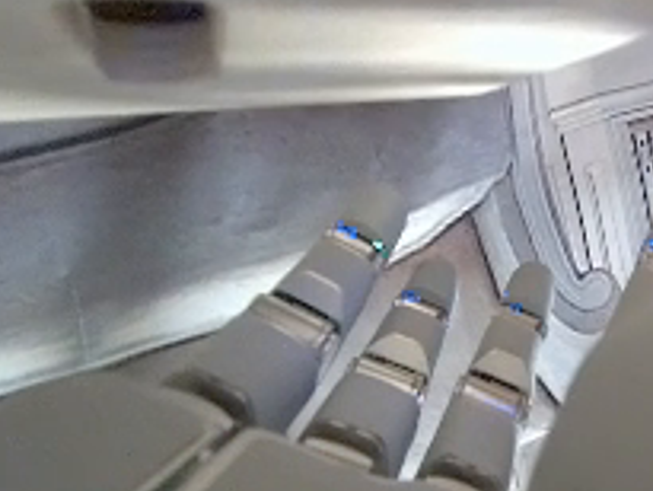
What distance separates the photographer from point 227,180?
47.1cm

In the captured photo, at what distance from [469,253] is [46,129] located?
0.254 metres

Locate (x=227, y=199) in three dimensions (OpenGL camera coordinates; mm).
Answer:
(-50, 24, -469)

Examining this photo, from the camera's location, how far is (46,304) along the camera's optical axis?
0.496m

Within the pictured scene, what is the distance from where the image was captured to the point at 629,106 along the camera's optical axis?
1.649ft

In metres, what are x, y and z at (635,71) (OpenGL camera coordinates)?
(0.228, 0.124, -0.502)

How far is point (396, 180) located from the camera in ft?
1.561

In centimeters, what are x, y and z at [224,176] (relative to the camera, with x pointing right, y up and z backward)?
(-5.2, 3.6, -47.1)

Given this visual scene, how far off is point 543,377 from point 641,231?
0.428ft

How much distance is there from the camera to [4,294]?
49.7 centimetres

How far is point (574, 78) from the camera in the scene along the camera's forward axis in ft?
1.638

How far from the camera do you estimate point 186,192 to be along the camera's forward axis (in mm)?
474

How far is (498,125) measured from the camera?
49.1cm

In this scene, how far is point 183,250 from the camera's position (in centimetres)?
47.0
